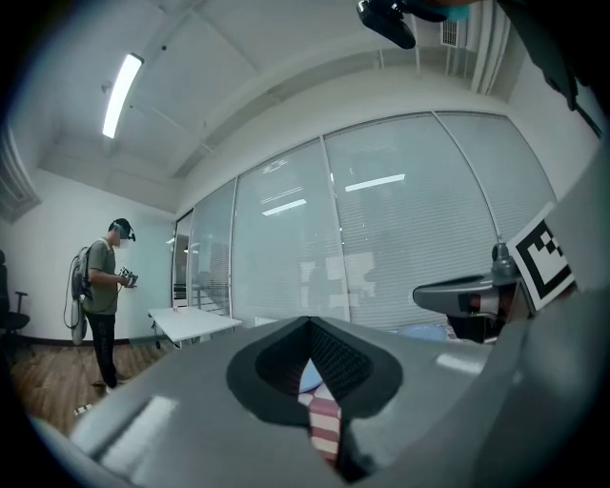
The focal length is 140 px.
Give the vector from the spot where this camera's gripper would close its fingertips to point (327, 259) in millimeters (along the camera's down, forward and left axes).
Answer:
(40, 839, -127)

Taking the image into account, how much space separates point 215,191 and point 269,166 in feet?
3.075

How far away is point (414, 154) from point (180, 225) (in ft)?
11.581

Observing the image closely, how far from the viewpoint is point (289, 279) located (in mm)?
1038

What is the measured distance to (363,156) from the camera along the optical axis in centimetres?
96.1

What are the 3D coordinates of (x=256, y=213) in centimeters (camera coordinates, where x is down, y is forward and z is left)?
(-30.8, 129.0, 47.1)

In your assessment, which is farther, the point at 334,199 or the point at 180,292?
the point at 180,292

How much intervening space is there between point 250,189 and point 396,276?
151.6 cm

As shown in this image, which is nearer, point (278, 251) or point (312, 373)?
point (312, 373)

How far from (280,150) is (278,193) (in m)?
0.513

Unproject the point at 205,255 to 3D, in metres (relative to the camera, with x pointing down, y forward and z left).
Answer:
(0.124, 1.550, 1.246)

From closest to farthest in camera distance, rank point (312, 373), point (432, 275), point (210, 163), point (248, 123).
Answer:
point (312, 373) → point (432, 275) → point (248, 123) → point (210, 163)

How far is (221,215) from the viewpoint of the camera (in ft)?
5.041

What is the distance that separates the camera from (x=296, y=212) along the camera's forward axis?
1.111 meters

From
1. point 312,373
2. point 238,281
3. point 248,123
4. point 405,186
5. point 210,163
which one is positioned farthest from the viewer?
point 210,163

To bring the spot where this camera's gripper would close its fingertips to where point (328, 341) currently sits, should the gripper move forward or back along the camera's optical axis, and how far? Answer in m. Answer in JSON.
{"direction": "back", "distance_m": 0.028}

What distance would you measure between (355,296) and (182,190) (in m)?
3.632

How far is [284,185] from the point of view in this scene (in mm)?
1212

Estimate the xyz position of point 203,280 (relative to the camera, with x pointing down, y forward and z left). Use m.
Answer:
(0.423, 1.498, 1.252)

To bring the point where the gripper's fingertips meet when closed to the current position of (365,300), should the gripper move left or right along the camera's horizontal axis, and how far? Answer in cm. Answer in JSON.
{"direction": "right", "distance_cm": 34.9}

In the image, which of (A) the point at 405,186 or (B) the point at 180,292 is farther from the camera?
(B) the point at 180,292

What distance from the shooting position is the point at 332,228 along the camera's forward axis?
0.971 m

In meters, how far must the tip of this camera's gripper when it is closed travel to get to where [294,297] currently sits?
0.948

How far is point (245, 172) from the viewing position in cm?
149.8

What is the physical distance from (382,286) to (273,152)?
160.4cm

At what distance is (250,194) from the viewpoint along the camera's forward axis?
1381 mm

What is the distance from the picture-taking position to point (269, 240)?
1174 millimetres
